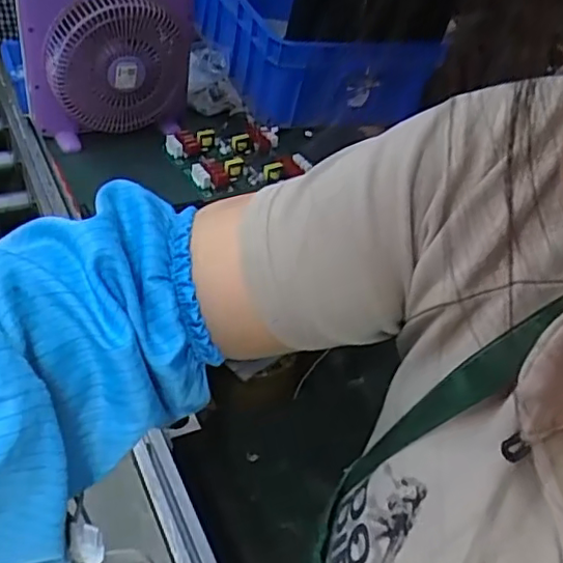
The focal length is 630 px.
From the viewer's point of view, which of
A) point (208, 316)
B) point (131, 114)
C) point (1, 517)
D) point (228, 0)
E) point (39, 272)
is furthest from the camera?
point (228, 0)

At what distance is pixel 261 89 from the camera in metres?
1.282

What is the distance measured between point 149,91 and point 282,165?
0.926ft

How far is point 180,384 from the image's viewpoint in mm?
280

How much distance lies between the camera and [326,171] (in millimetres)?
271

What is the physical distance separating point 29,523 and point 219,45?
4.424 feet

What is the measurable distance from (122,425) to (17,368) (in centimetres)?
7.1

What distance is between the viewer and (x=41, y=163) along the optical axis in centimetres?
111.8

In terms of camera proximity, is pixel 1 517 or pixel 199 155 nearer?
pixel 1 517

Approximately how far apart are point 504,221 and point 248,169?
956 mm

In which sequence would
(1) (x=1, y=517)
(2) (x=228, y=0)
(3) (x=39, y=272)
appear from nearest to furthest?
(1) (x=1, y=517) < (3) (x=39, y=272) < (2) (x=228, y=0)

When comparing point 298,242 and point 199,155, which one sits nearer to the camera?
point 298,242

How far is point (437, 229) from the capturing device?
0.769 ft

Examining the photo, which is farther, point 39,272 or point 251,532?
point 251,532

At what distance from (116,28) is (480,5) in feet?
2.638

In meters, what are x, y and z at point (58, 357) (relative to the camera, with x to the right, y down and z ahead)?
(-0.089, 0.030, 0.248)

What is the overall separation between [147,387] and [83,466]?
0.048 m

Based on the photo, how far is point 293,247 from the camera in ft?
0.847

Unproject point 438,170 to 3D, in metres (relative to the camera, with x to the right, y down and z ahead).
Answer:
(0.059, -0.042, 0.240)

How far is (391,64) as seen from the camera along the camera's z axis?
130.6cm

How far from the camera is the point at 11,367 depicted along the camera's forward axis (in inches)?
8.10

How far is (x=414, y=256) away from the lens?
244 mm

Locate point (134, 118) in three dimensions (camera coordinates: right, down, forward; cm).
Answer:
(-27.6, -30.5, 115.4)
